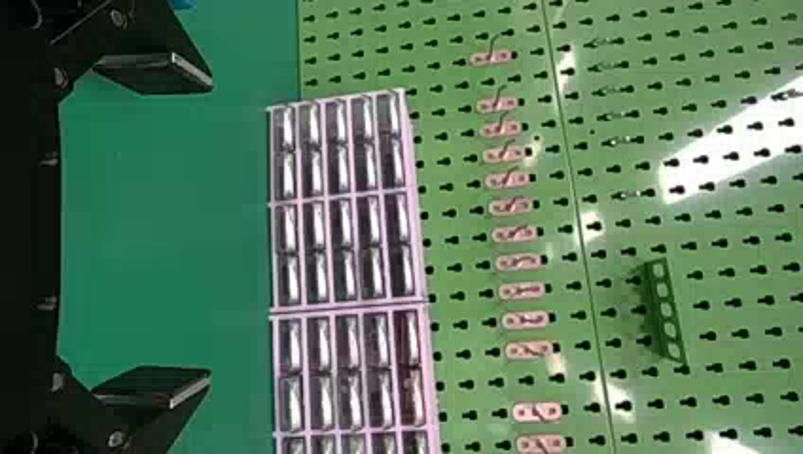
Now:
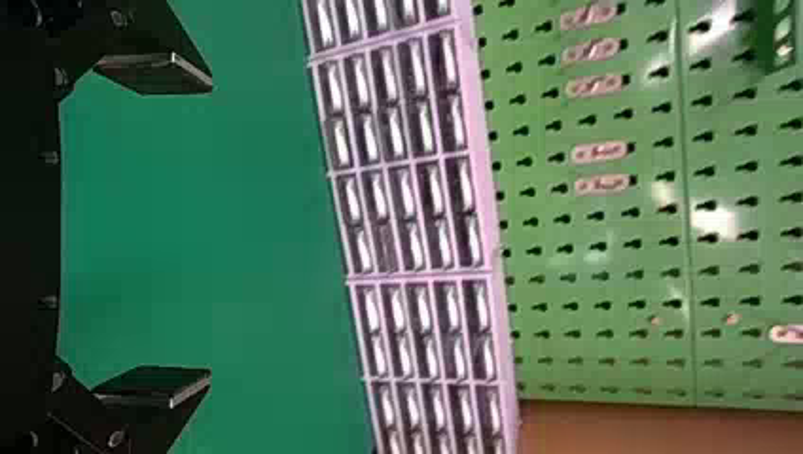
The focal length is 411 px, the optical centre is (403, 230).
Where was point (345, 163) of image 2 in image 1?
[295, 424]
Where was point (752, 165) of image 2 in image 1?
[665, 434]
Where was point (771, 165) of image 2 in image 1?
[679, 437]
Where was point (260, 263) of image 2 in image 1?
out of view
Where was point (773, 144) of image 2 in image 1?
[677, 418]
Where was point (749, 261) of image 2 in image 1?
out of view
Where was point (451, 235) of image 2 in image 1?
out of view
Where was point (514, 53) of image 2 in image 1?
[460, 311]
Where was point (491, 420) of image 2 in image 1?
out of view
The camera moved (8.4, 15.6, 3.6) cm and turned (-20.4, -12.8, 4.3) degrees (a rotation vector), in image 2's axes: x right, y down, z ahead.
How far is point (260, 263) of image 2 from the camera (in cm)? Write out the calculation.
Match in image 1: out of view, so can't triangulate
Depth by eye ≈ 46.0 cm
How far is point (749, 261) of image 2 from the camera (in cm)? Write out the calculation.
Match in image 1: out of view, so can't triangulate
Depth by eye ≈ 58.8 cm
